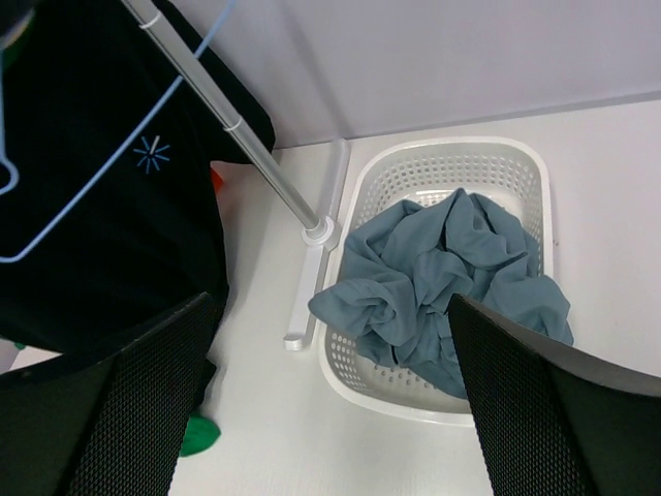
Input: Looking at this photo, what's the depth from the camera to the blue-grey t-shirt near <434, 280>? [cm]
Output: 41.9
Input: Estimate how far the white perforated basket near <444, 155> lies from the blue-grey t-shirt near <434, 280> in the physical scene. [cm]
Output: 22.3
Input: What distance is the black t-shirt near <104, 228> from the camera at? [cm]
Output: 45.2
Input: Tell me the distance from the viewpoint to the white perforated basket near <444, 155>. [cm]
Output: 56.2
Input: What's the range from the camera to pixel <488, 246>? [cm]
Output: 41.6
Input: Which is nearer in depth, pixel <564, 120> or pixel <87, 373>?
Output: pixel <87, 373>
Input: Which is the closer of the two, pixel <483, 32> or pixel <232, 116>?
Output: pixel <232, 116>
